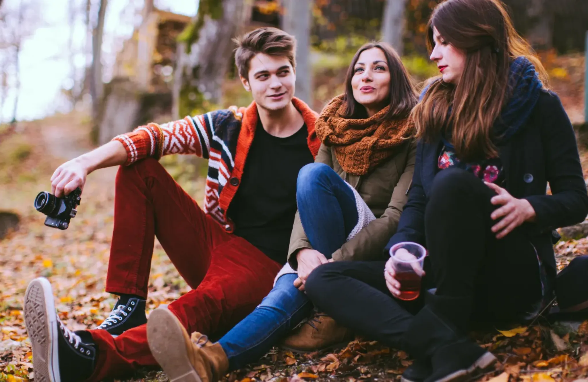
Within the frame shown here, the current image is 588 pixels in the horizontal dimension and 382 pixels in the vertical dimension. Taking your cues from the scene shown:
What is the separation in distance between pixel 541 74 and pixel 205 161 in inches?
281

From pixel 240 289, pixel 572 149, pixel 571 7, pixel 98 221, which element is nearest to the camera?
pixel 572 149

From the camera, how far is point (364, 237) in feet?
8.11

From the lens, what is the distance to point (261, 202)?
122 inches

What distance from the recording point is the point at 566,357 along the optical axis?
2.04 m

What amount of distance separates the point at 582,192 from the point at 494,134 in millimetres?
410

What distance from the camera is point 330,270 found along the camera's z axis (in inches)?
90.3

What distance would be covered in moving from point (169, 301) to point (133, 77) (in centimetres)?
1473

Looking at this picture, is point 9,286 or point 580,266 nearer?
point 580,266

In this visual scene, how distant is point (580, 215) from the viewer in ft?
6.71

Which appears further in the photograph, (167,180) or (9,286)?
(9,286)

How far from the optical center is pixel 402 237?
7.42 feet

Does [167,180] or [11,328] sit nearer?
[167,180]

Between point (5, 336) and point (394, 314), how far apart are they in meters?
2.73

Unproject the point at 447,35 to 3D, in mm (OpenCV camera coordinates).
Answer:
(672, -683, 2240)

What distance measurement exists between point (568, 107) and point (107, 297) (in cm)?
927

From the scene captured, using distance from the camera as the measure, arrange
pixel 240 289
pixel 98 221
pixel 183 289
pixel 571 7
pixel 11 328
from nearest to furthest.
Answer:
pixel 240 289, pixel 11 328, pixel 183 289, pixel 98 221, pixel 571 7

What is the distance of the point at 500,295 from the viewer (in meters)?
2.11

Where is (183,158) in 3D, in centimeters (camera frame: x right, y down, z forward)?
(-197, -57, 912)

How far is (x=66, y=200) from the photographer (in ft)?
8.57

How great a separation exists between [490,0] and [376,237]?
1.18m

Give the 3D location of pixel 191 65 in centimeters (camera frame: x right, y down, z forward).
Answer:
(-174, -212, 862)

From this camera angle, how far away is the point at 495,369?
1915 millimetres
